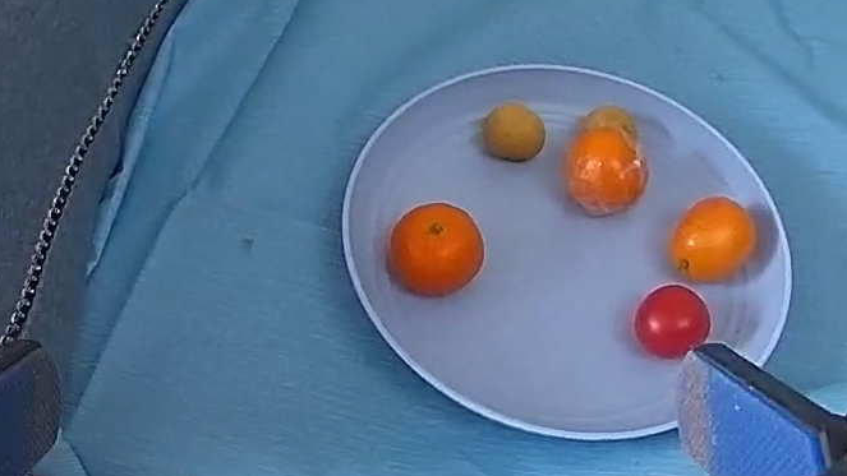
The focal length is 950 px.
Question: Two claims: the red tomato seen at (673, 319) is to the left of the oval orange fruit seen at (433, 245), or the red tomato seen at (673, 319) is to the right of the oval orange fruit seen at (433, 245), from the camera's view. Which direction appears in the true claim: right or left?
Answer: Right

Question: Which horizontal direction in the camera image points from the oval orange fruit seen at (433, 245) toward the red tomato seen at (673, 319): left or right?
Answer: Right

